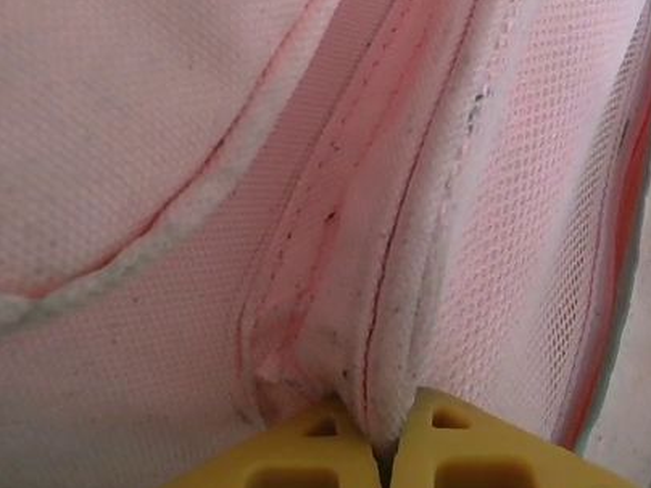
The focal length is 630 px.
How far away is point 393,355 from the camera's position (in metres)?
0.086

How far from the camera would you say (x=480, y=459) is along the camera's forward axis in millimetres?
73

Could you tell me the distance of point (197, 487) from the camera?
0.071 meters

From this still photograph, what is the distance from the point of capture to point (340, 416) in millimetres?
85

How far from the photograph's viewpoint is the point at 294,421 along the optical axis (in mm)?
84

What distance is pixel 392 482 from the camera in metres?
0.069
